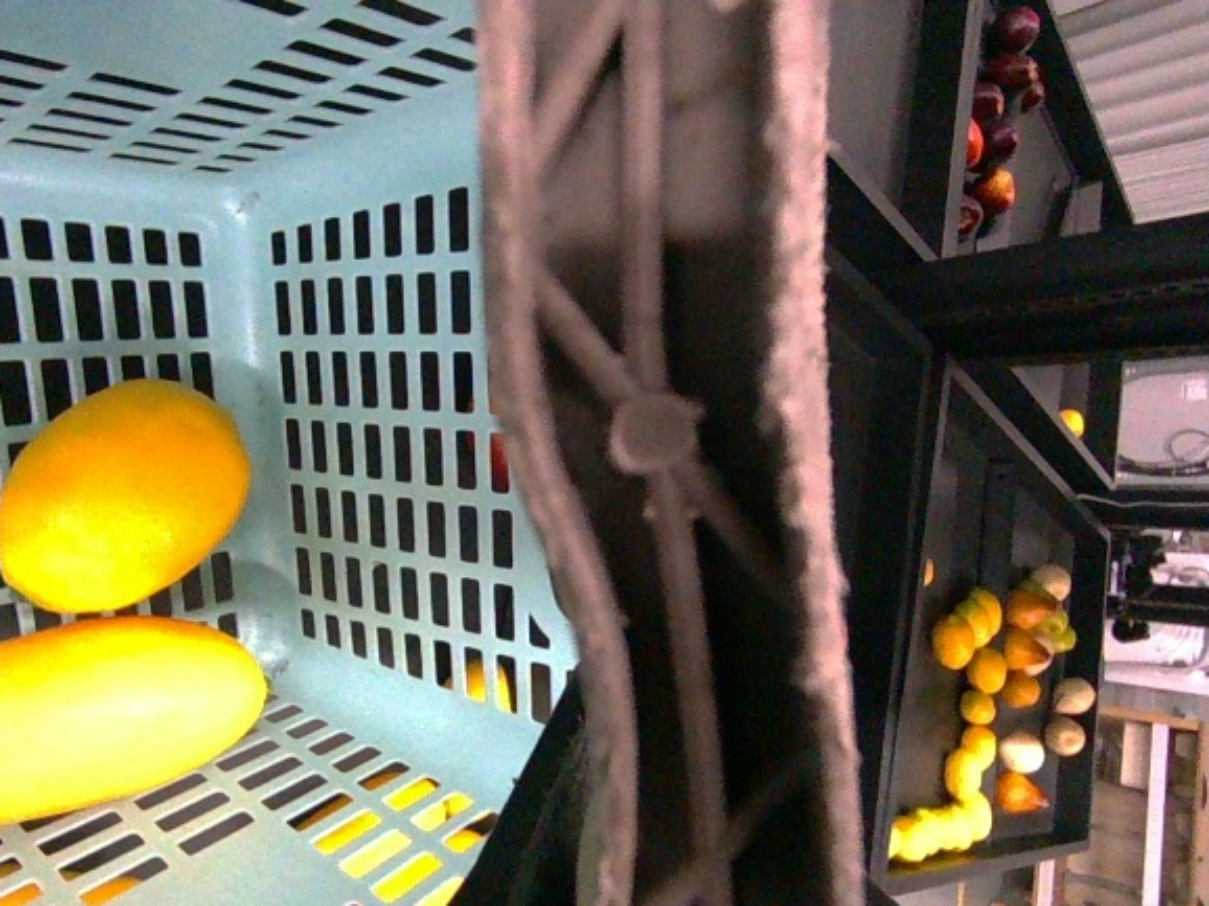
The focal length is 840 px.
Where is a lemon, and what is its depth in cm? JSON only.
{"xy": [118, 492], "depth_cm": 25.2}
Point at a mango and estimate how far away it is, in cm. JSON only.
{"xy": [65, 718], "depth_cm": 24.9}
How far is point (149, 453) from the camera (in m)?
0.258
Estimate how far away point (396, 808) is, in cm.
28.5
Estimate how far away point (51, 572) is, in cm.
25.1
